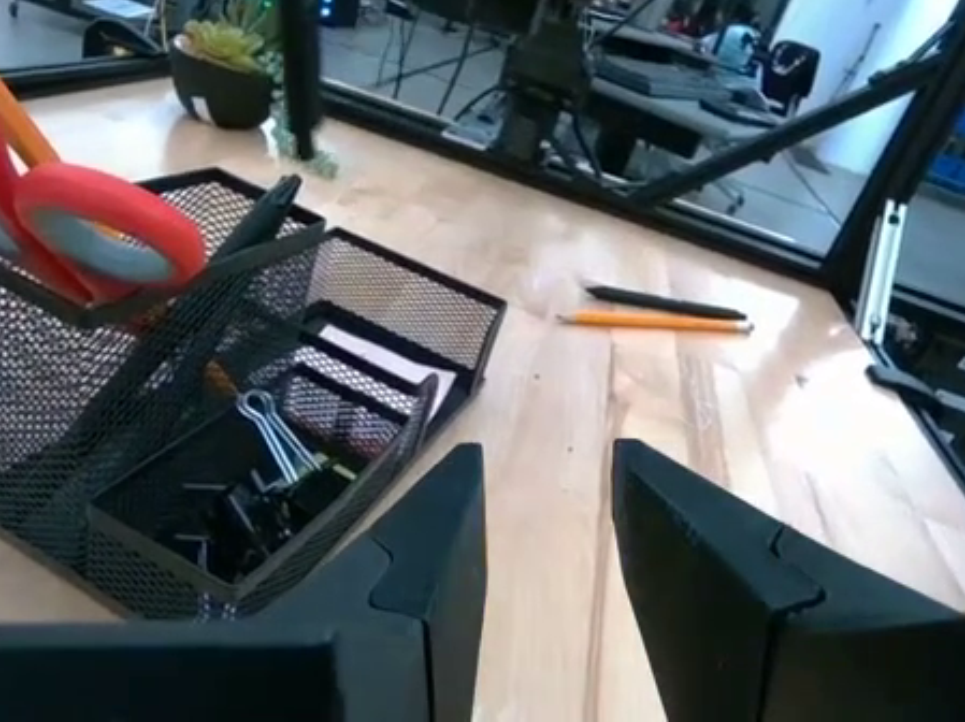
Prompt: Work out how far the paper clip is from the camera's viewpoint.
Response: ~24.8 cm

Prompt: fingers to the orange pencil near (585, 316) how far
Response: ~37.3 cm

Prompt: Which way to the paper clip from the tool tip, left or right?
Response: left

